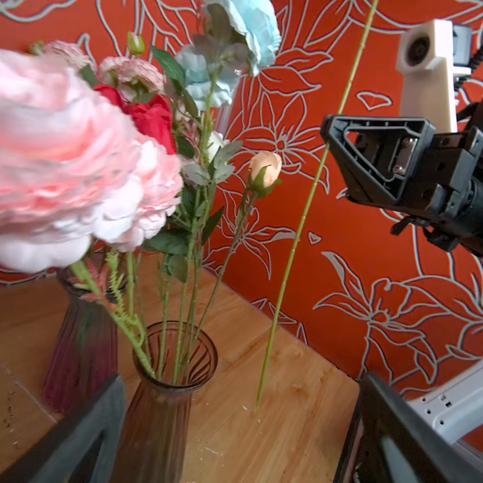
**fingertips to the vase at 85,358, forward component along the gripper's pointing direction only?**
21.5 cm.

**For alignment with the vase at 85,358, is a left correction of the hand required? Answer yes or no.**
Yes.

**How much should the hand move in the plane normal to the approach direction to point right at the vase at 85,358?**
22.6 cm left and 24.4 cm down.

